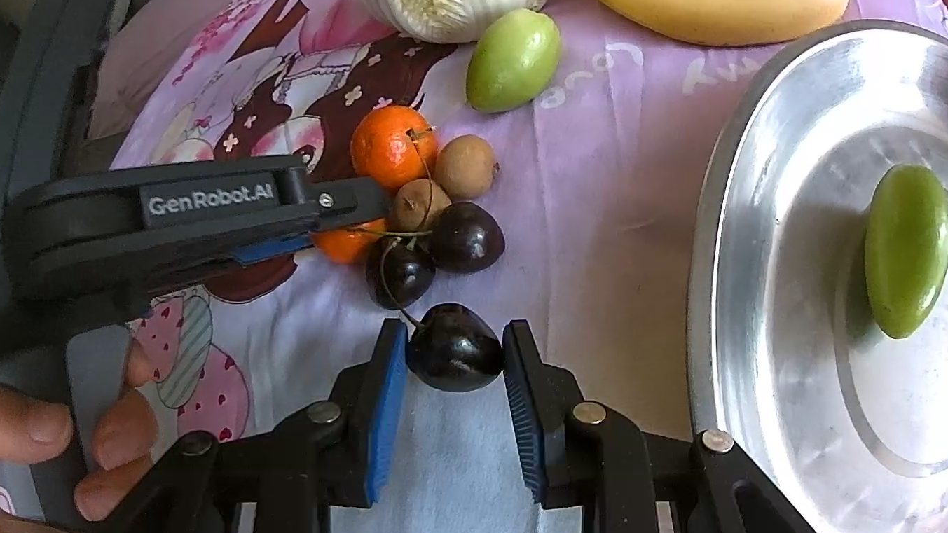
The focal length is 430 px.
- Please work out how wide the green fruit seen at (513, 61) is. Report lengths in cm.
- 3.7cm
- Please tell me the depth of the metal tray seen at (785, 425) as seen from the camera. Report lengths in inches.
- 3.7in
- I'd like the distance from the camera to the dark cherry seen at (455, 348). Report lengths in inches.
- 4.4in
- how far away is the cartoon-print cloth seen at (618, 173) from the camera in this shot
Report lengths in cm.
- 15.8cm
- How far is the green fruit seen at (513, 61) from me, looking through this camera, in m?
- 0.176m
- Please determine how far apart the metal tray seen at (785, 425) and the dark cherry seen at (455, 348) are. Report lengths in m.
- 0.111m
